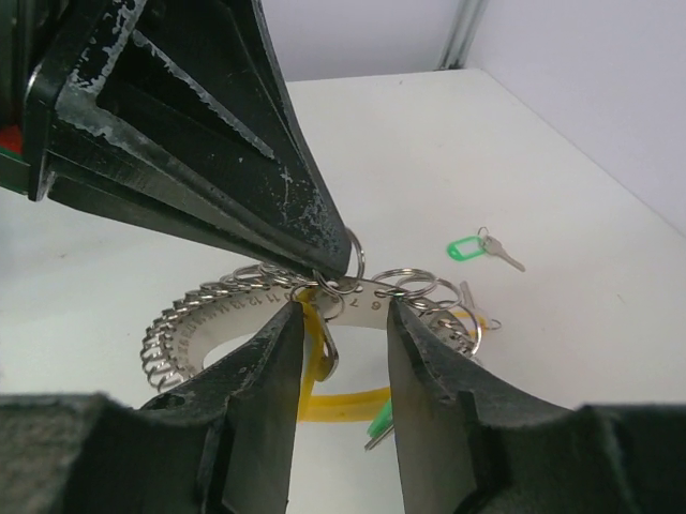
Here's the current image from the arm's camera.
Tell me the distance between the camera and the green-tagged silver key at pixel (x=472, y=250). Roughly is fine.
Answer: ~0.47 m.
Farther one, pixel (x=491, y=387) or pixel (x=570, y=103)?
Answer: Pixel (x=570, y=103).
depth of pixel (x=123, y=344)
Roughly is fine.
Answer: ~0.33 m.
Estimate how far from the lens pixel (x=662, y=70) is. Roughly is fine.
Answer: ~0.53 m.
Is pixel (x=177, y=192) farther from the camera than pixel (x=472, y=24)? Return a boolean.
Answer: False
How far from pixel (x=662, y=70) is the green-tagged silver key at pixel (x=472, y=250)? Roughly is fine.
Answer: ~0.33 m.
